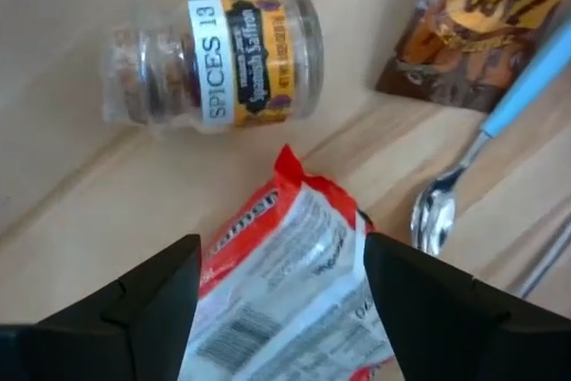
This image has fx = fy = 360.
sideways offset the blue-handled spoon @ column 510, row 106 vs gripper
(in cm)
right 10.8 cm
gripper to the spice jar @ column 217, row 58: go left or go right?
left
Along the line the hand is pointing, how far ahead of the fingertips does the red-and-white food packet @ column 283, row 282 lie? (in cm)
~1.8 cm
